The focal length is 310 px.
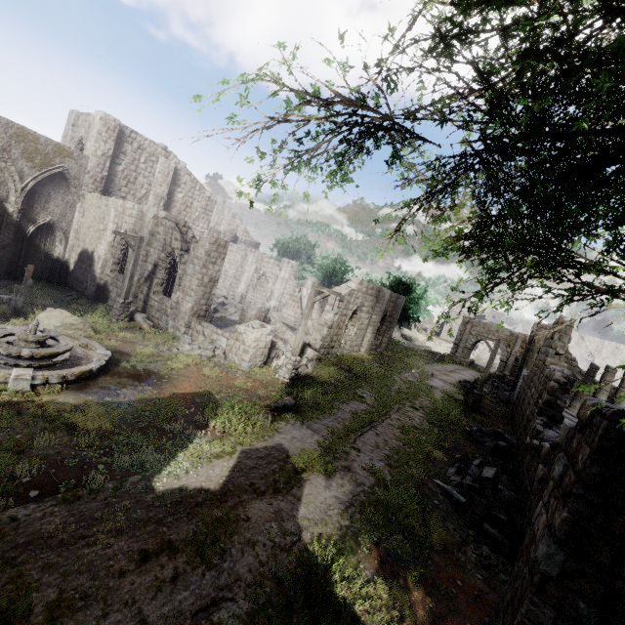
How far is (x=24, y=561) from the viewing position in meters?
4.41

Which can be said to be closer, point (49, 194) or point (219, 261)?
point (219, 261)

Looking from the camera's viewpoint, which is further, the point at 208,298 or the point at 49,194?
the point at 49,194

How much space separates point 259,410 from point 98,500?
5710mm

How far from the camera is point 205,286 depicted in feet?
55.2

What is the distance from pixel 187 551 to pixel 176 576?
0.46 m

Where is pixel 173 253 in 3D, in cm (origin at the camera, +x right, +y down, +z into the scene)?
(-820, -348, 1841)

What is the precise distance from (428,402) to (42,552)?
17197mm

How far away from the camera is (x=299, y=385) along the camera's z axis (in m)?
13.3

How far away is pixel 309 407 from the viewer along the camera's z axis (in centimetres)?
1247

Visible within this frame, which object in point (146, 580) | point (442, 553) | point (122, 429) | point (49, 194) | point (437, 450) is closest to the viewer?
point (146, 580)

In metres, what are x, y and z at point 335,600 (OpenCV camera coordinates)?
(0.37, 4.69, 5.10)

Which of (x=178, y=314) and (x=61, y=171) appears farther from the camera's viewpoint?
(x=61, y=171)

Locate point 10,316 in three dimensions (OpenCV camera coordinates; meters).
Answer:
(-12.70, 0.18, 13.13)

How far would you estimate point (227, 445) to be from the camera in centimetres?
818

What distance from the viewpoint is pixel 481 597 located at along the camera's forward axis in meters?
6.25

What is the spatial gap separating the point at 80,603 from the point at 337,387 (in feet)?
41.8

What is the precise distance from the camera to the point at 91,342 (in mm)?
11359

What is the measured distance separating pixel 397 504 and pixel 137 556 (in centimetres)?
579

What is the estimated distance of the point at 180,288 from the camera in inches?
671

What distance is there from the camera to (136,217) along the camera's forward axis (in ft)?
66.5

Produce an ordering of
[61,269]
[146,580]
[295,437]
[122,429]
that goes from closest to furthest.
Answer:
[146,580], [122,429], [295,437], [61,269]

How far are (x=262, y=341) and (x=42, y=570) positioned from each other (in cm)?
1062
